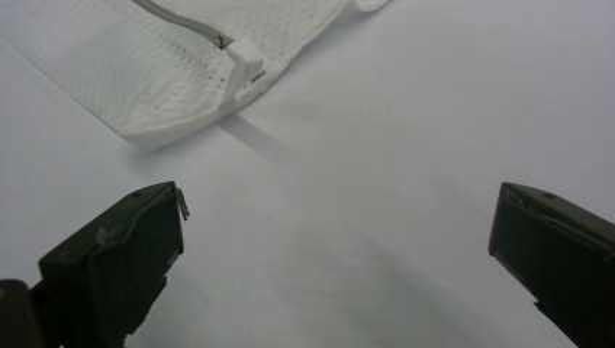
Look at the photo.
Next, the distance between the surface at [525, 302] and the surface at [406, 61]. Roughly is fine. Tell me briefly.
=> Just about 6 inches.
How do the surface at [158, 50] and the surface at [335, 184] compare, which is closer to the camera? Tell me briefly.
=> The surface at [335, 184] sits closer.
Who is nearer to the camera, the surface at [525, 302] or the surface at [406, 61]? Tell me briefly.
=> It's the surface at [525, 302].
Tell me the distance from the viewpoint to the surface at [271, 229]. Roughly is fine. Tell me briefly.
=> That's 6 inches.
